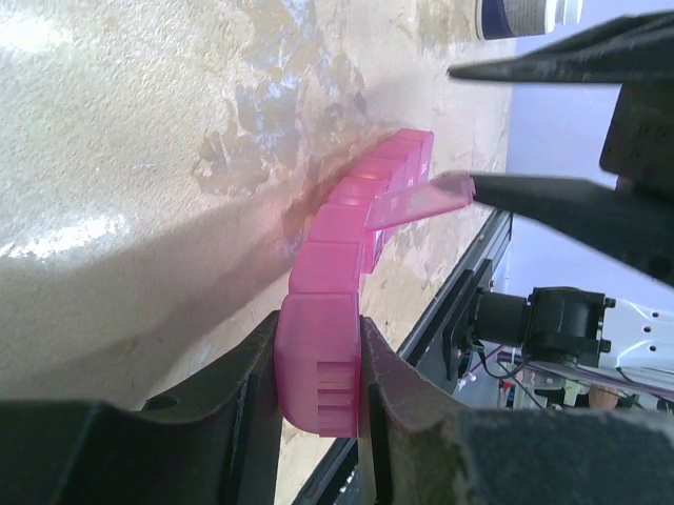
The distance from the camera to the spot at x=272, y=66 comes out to 160 mm.
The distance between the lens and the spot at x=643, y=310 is 420 mm.
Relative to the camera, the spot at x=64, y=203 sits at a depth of 102 mm.
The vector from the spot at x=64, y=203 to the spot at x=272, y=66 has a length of 94 mm.
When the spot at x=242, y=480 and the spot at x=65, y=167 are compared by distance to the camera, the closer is the spot at x=242, y=480.
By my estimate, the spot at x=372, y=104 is 236 mm from the camera.
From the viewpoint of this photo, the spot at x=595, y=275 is 712 mm away.
